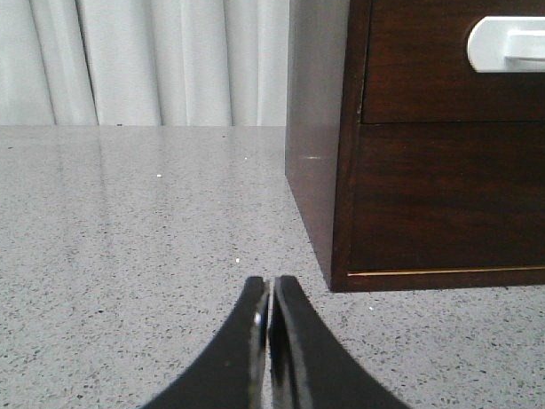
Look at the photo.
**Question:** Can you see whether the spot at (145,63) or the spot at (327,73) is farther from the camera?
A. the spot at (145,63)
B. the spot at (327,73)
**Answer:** A.

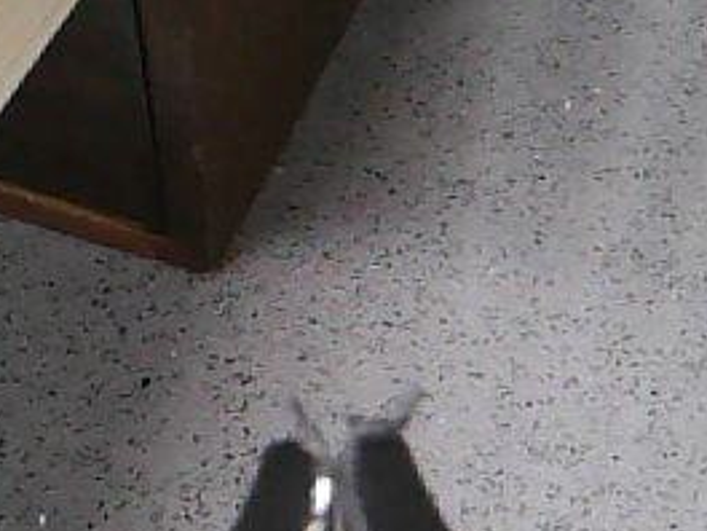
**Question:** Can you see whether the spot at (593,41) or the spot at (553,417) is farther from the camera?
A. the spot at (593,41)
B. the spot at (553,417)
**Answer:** A.

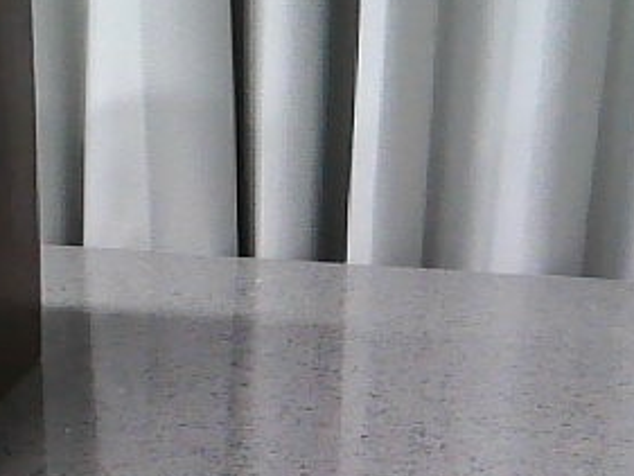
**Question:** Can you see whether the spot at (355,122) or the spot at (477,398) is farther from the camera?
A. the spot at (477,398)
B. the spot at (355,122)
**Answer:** B.

